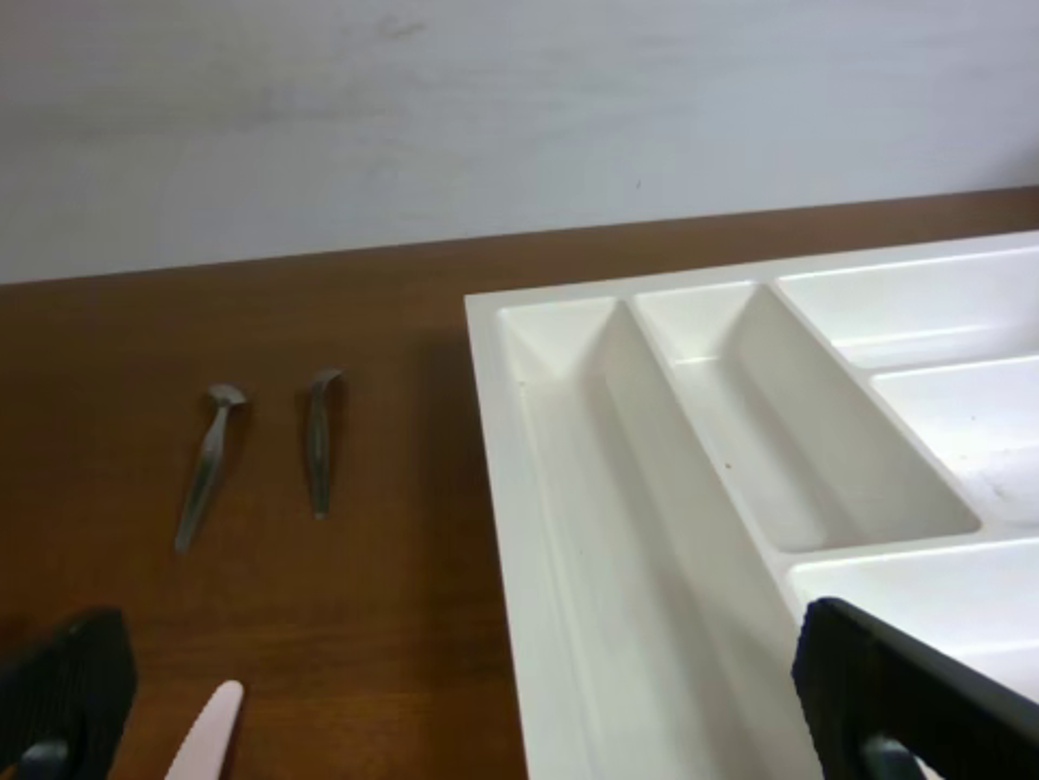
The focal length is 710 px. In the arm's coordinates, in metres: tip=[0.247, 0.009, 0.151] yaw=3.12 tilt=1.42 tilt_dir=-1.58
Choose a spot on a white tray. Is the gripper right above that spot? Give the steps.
White tray: at (853, 425)
Spot straight below the gripper: below the picture
Offset right in the picture: about 0.166 m
Offset up in the picture: about 0.199 m
Picture right, in the arm's axes = (cos(yaw), sin(yaw)) = (cos(3.12), sin(3.12)) = (-1.000, 0.022)
Picture up, in the arm's axes = (-sin(yaw), cos(yaw)) = (-0.022, -1.000)
Move = offset right * picture right + offset up * picture up = 0.166 * (-1.000, 0.022) + 0.199 * (-0.022, -1.000) = (-0.170, -0.195) m
Goal = tip + move = (0.247, 0.009) + (-0.170, -0.195) = (0.077, -0.186) m
Length of the move = sqrt((-0.170)^2 + (-0.195)^2) = 0.259 m
Lined up (within 0.02 m)? 0.259 >= 0.02, so no
